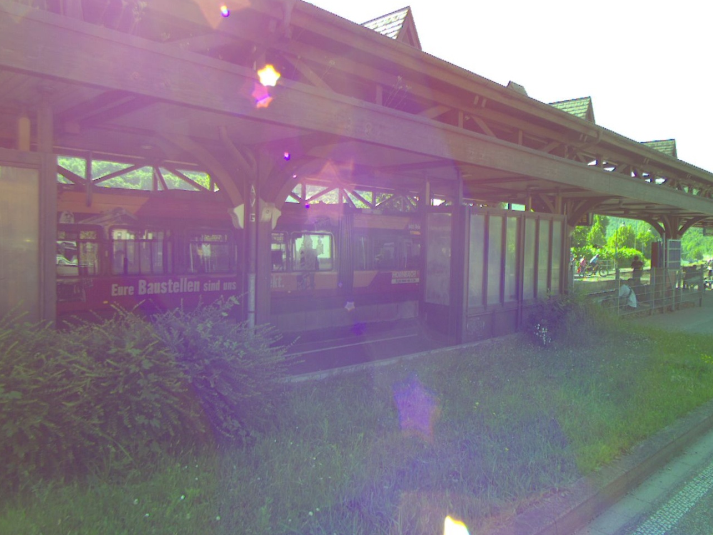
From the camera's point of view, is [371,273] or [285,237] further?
[371,273]

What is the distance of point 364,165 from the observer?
9.34 meters

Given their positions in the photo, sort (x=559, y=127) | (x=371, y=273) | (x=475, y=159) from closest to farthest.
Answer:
(x=475, y=159) < (x=559, y=127) < (x=371, y=273)

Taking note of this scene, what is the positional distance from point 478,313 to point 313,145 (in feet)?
13.4

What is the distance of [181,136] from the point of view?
6728 millimetres

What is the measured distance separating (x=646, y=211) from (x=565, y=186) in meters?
10.2

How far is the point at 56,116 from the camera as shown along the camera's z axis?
5.48 meters

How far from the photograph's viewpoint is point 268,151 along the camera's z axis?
7.53 m

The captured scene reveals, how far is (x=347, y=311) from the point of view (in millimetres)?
16219

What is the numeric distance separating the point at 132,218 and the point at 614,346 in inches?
449

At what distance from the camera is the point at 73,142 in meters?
7.06

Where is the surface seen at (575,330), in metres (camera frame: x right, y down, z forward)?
(3.73, 1.03, 9.68)

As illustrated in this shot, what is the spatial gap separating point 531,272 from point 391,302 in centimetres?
623

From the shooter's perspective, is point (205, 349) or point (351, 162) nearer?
point (351, 162)

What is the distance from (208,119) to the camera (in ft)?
19.0

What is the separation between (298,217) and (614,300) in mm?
9724

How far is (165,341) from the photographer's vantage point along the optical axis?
12006 mm

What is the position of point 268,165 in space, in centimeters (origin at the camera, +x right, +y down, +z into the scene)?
(-123, -136, 754)

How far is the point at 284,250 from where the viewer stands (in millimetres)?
17954

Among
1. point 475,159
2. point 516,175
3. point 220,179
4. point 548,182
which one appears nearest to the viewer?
point 220,179

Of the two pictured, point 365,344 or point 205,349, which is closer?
point 365,344

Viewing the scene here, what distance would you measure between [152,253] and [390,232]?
353 inches

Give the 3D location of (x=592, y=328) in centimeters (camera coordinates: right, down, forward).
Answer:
(410, 102, 986)
